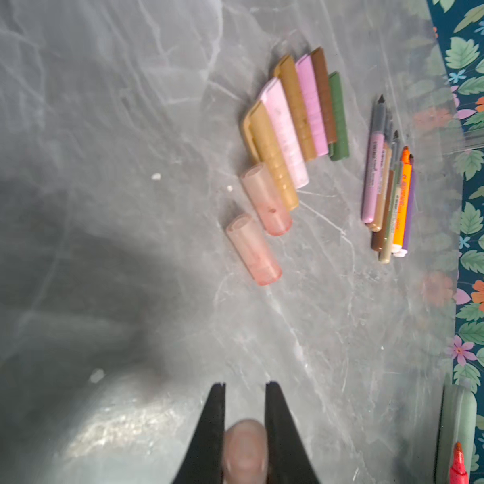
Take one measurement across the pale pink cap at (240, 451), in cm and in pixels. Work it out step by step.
Actual size: about 1.1 cm
Opposite edges: (222, 451), (267, 451)
Apparent size = 267 - 222 = 45 px
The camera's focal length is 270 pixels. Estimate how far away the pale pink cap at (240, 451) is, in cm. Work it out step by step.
Distance = focal length * actual size / apparent size = 270 * 1.1 / 45 = 6.6 cm
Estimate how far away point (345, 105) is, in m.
0.228
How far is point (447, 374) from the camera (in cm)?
55.1
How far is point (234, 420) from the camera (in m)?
0.145
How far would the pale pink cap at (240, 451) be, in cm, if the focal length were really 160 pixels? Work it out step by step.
Distance = focal length * actual size / apparent size = 160 * 1.1 / 45 = 3.9 cm
